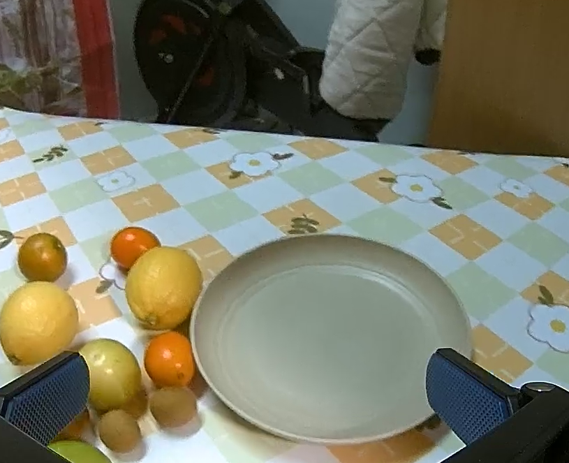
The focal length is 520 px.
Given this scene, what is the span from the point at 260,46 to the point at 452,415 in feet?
3.419

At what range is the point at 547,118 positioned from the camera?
0.659 meters

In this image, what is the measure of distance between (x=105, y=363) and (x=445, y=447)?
0.226m

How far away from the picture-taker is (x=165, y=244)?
47.2 cm

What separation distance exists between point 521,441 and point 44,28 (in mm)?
1278

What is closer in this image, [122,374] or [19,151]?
[122,374]

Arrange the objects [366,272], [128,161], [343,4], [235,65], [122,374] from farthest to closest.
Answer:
[235,65]
[343,4]
[128,161]
[366,272]
[122,374]

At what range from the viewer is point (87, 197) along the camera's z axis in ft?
1.734

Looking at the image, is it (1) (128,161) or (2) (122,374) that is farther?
(1) (128,161)

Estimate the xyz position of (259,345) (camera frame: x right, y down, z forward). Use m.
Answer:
(-0.018, 0.082, 0.373)

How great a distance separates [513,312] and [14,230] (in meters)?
0.477

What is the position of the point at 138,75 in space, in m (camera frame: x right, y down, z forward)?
(-0.499, -0.539, 1.694)

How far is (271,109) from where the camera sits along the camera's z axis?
1.424 metres

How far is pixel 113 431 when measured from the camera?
0.962ft

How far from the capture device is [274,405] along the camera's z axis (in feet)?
1.086

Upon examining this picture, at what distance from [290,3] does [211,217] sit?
122.0 cm

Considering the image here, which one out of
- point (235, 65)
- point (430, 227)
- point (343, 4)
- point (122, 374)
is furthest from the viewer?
point (235, 65)

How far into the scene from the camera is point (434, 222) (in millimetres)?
502

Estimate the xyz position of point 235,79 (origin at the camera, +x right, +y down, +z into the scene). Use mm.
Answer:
(-133, -419, 1401)

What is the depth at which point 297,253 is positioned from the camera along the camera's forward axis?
43.5 cm

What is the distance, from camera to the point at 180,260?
1.242 ft

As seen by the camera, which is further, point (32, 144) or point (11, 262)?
point (32, 144)

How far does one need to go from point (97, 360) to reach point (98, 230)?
20.2 cm
